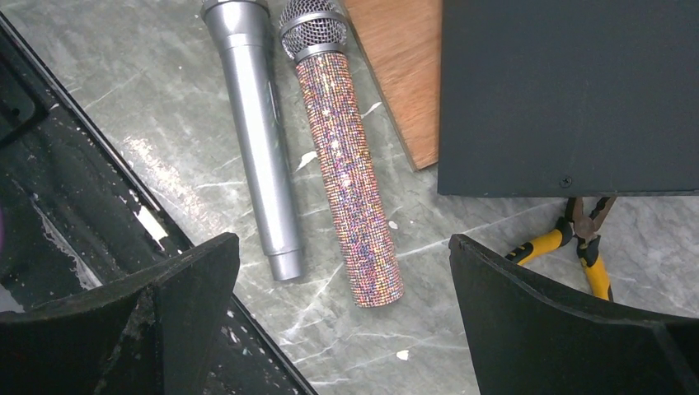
**Question:** what is distance of the glitter-covered microphone at (342, 164) to the camera
(Unit: cm) No need to be exact.
**Answer:** 25 centimetres, roughly.

**Question:** Estimate the real-world distance between the glitter-covered microphone at (342, 164) and the spot at pixel (321, 362). (Unit: cm) No need to be exact.
**Answer:** Straight line: 16 centimetres.

**Question:** Calculate the distance from the silver microphone at (256, 140) to the spot at pixel (255, 214). (Unit: cm) No need to be exact.
**Answer:** Around 5 centimetres.

**Question:** Give the depth of the silver microphone at (256, 140) relative to the camera. (Unit: cm) No need to be exact.
**Answer:** Somewhere near 26 centimetres.

